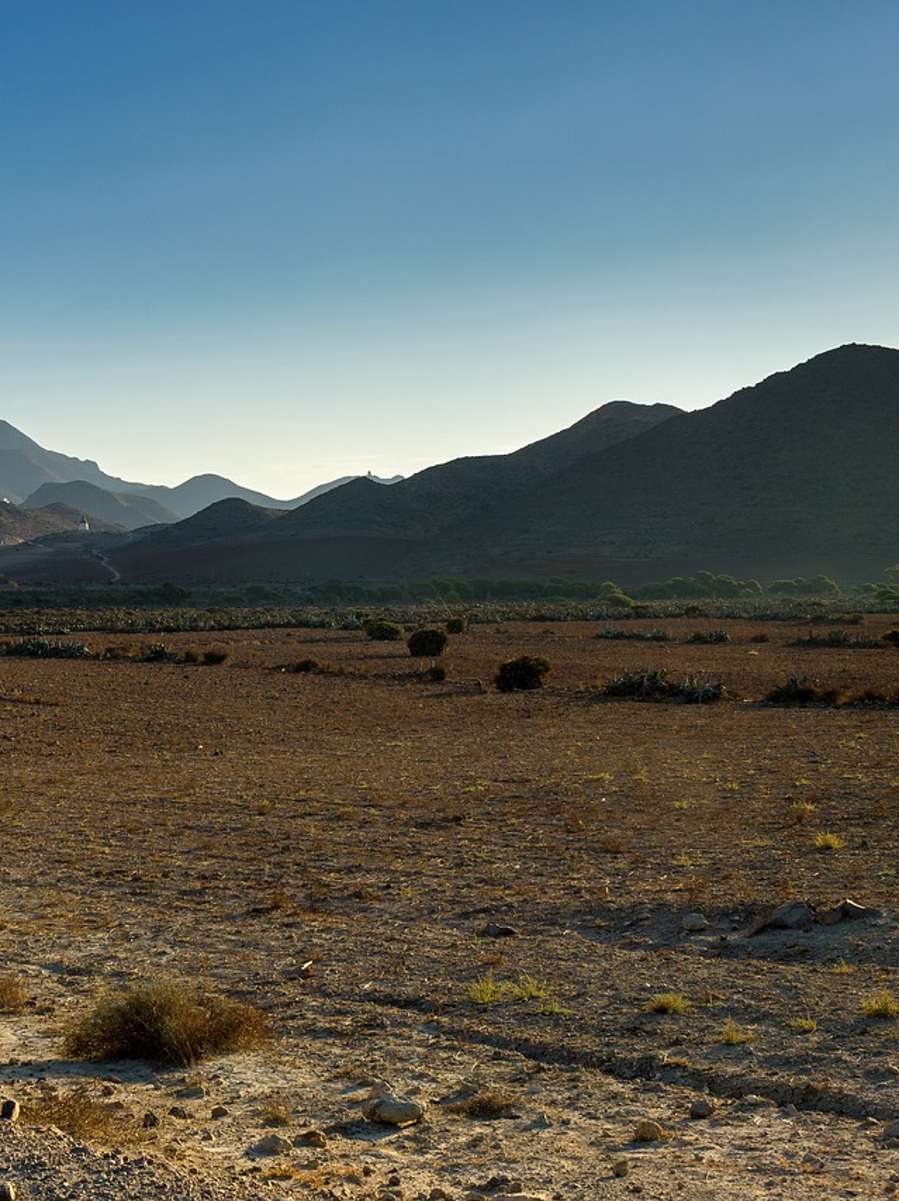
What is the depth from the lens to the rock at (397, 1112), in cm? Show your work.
Opposite edges: (361, 1108), (424, 1112)
Actual size parallel to the image plane ≈ 36.7 cm
Size in the image = √((424 − 361)² + (1112 − 1108)²) = 63 px
Focal length ≈ 1220 px
Depth = focal length × actual size ÷ size in the image = 1220 × 36.7 ÷ 63 = 710.7 cm
